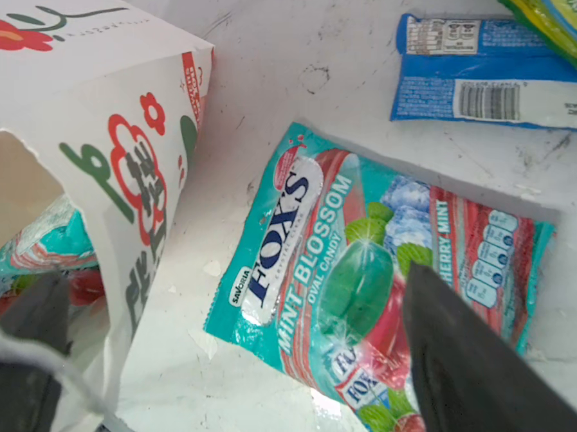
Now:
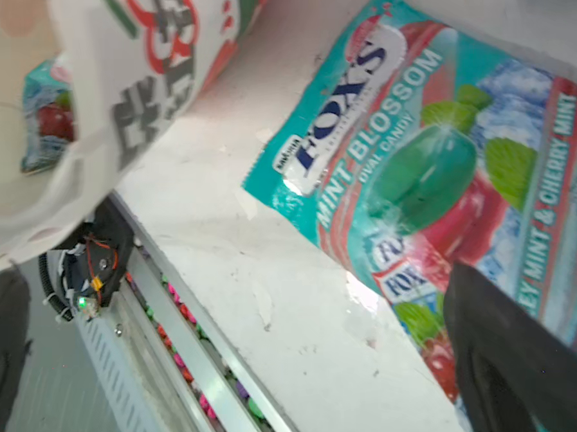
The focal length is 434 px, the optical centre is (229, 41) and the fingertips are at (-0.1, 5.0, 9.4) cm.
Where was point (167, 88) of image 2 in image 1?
[153, 255]
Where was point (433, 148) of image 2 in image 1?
[360, 261]
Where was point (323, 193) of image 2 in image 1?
[281, 320]
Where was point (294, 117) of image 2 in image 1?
[241, 249]
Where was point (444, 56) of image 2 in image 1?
[353, 179]
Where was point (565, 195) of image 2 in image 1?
[456, 282]
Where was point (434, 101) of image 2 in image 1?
[353, 220]
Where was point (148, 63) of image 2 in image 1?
[141, 240]
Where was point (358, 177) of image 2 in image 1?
[307, 299]
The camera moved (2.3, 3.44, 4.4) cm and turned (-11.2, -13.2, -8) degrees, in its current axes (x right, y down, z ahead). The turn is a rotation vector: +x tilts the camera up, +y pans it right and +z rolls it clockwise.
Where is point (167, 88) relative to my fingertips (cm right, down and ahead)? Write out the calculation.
Same point in image 1: (153, 255)
Lens distortion: small, but non-square pixels can throw off triangulation
Depth ≈ 15.2 cm
Right of the camera = (x − centre x) × depth / focal length = (167 − 229) × 15.2 / 434 = -2.2 cm
Down from the camera = (y − centre y) × depth / focal length = (88 − 41) × 15.2 / 434 = 1.6 cm
From the fingertips = (right, down, depth) − fingertips = (-2.2, 1.6, 15.2) − (-0.1, 5.0, 9.4) = (-2.1, -3.4, 5.8) cm
Would closing now pinch that exact spot? no
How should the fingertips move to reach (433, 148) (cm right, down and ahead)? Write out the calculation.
Same point in image 1: (360, 261)
Lens distortion: small, but non-square pixels can throw off triangulation
Depth ≈ 18.5 cm
Right of the camera ≈ 8.7 cm
Down from the camera ≈ 4.3 cm
From the fingertips = (right, down, depth) − fingertips = (8.7, 4.3, 18.5) − (-0.1, 5.0, 9.4) = (8.8, -0.7, 9.1) cm
Would closing now pinch that exact spot? no
